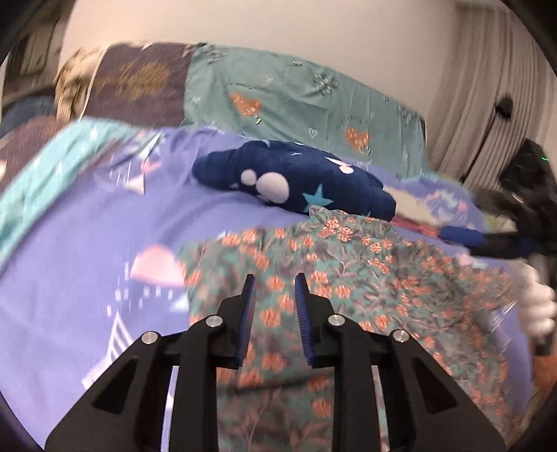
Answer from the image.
Q: In three-dimensional space, how far apart are the surface at 396,111 and the surface at 286,115? Use inches. Digits only.
A: 27.8
Q: How far does the camera sit from the surface at 286,115? Use inches. Digits only.
A: 34.2
Q: Is the camera more than 80 inches away from the surface at 396,111? Answer yes or no.
A: no
Q: Which lies at the greater depth: the surface at 281,369 or the surface at 170,153?
A: surface at 170,153
Q: Which has the larger depth value, the surface at 154,121 or the surface at 388,104?
A: surface at 388,104
Q: What is the depth value of the surface at 276,119? Use inches. Digits only.
A: 34.0
Q: Determine the distance from the surface at 154,121 to the surface at 388,104. Use inches. Digits only.
A: 48.3
